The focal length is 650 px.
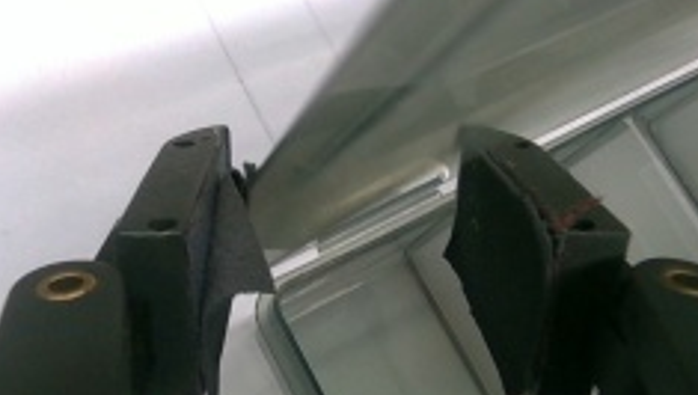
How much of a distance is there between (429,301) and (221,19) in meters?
0.101

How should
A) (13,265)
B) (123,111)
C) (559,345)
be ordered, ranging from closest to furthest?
(559,345) < (13,265) < (123,111)

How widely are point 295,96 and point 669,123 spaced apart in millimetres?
116

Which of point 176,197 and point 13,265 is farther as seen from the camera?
point 13,265

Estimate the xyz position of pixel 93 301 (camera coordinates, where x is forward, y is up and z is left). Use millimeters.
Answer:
(71, -12, 29)

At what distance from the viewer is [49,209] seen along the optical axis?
158mm

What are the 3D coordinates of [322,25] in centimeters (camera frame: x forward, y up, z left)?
(19.9, 5.2, 0.8)

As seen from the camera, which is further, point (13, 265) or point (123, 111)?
point (123, 111)

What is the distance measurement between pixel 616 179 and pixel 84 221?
0.445 ft

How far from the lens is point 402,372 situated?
0.165 metres

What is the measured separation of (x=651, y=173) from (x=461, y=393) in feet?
0.236

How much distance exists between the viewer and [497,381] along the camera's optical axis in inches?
6.53

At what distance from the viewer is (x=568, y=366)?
8.4 centimetres

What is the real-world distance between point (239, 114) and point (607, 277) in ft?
0.405

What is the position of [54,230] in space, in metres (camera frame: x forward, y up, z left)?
(0.157, -0.008, 0.074)

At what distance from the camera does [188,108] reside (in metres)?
0.178

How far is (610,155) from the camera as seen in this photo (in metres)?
0.167

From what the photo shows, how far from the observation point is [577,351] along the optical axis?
0.274 feet

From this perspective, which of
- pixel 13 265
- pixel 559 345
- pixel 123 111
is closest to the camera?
pixel 559 345

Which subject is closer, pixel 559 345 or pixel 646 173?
pixel 559 345

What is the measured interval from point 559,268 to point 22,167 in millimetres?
137

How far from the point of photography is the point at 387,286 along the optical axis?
6.75 inches

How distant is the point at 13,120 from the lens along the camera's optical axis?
0.164m
